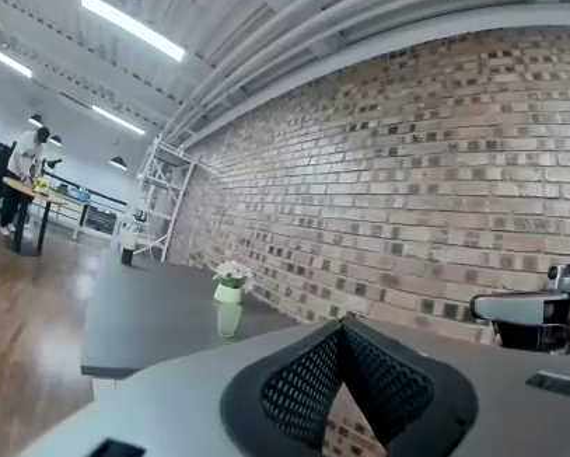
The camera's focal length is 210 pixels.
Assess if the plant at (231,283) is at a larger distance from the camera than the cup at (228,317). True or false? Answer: true
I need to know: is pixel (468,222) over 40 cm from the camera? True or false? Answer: true
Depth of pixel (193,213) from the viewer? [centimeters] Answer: 252.4
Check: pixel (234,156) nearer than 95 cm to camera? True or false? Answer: false
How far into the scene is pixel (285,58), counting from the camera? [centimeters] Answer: 150.4
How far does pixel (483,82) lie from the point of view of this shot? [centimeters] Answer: 51.2
